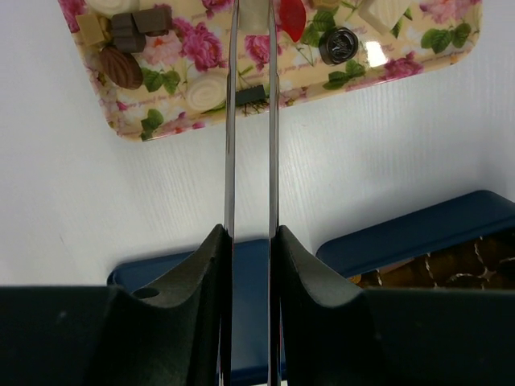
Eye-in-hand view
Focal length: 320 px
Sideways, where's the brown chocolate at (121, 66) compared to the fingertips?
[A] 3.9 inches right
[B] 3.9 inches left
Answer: [B] 3.9 inches left
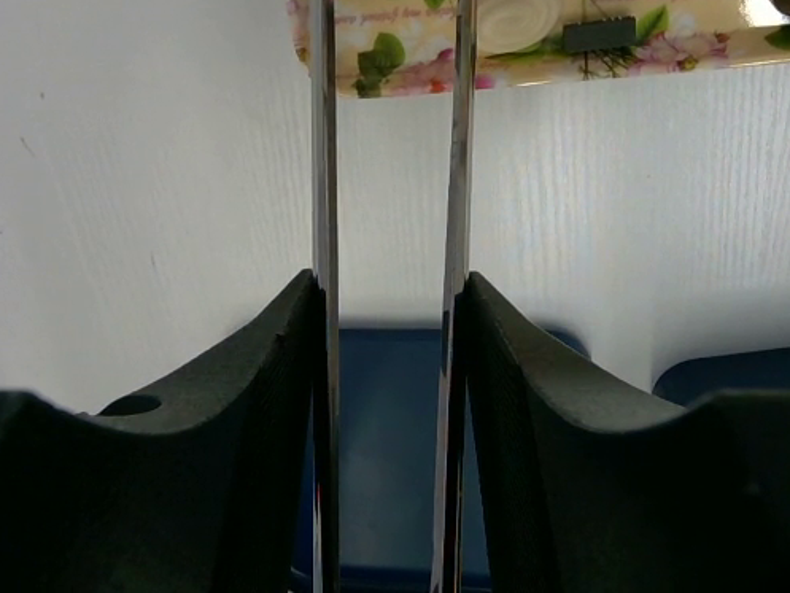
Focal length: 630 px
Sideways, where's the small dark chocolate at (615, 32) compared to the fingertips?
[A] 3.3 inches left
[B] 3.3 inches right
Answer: [B] 3.3 inches right
